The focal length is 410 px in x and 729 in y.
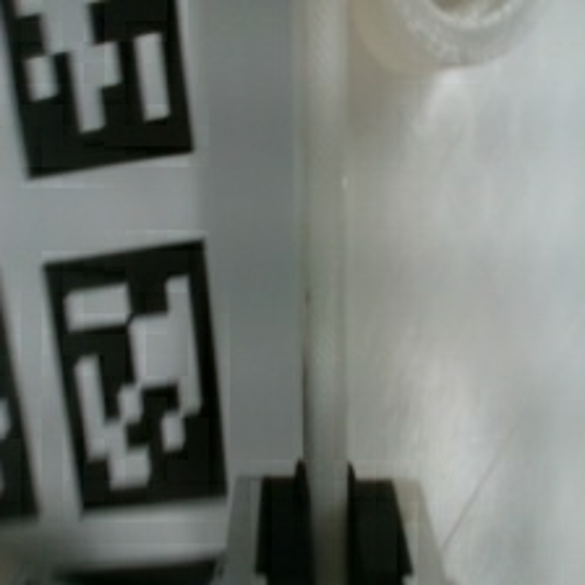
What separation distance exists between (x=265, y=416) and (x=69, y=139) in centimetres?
7.1

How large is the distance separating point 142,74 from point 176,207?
0.071 feet

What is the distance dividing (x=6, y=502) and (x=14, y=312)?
37 millimetres

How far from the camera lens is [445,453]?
12.4 centimetres

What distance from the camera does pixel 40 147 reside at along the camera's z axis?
0.377 feet

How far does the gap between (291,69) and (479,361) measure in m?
0.07

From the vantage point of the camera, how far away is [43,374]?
0.410ft

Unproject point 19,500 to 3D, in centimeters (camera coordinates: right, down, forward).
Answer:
(-8.8, 3.8, 13.2)

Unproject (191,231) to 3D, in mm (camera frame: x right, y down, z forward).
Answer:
(-30, -9, 117)

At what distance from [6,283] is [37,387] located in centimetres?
2.0

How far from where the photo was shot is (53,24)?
0.11 meters

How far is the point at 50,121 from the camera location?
114mm

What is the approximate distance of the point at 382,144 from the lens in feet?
0.37

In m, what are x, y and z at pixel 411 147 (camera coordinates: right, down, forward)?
(0.032, -0.022, 0.114)

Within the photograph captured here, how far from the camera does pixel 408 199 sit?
115 mm

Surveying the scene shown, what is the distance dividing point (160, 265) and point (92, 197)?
0.070 feet

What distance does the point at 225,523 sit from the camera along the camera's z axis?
0.13 meters

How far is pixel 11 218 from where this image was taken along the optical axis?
0.12 metres
